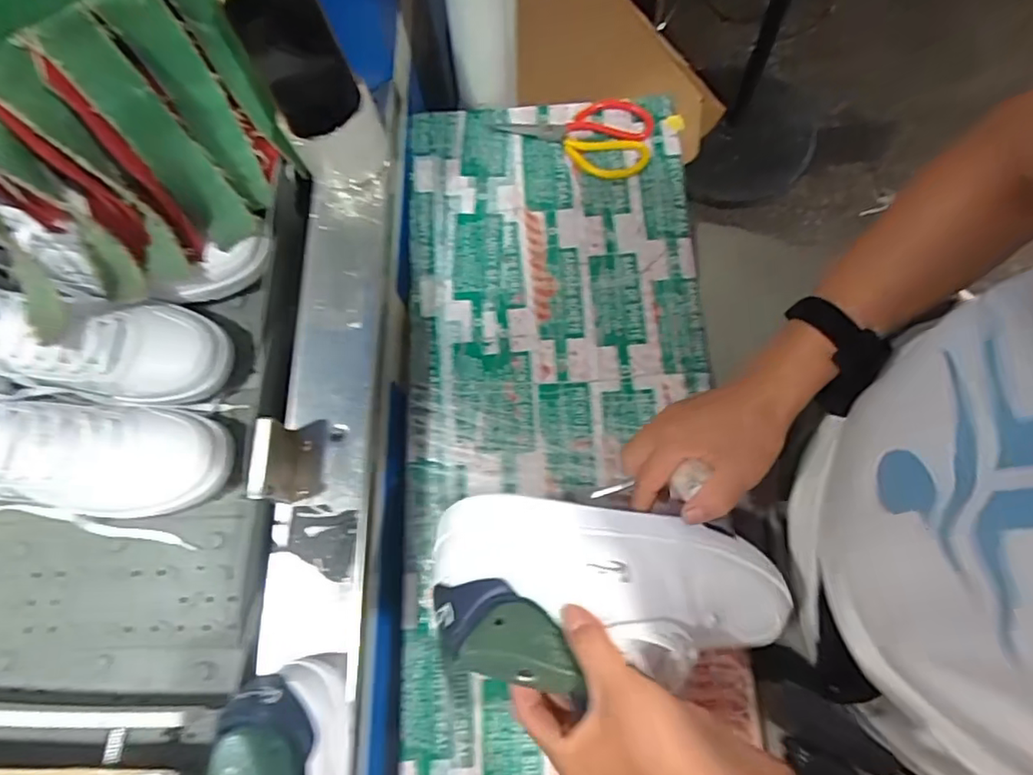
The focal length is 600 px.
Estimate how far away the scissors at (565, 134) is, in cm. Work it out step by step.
Edges: (499, 131), (635, 102)
True size parallel to the image plane ≈ 16.4 cm
Size in the image = √((635 - 499)² + (131 - 102)²) = 139 px
Depth = focal length × true size / size in the image = 600 × 16.4 / 139 = 70.8 cm
